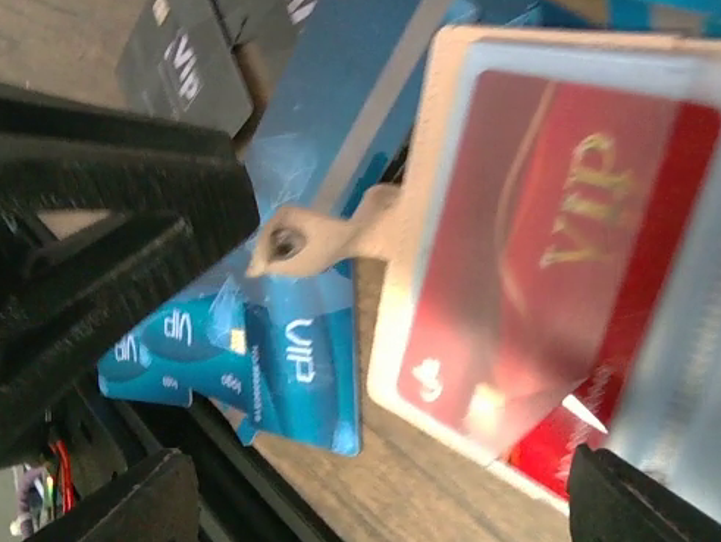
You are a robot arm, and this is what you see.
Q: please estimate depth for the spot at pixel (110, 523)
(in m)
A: 0.070 meters.
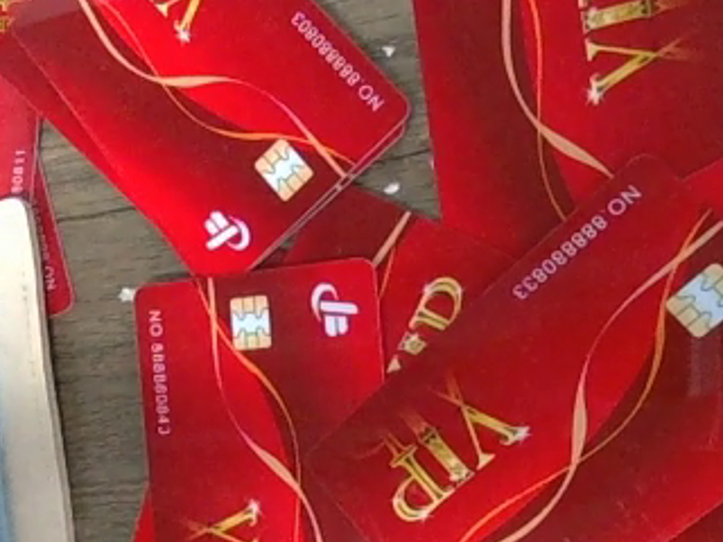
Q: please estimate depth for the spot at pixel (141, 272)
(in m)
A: 0.194 meters.
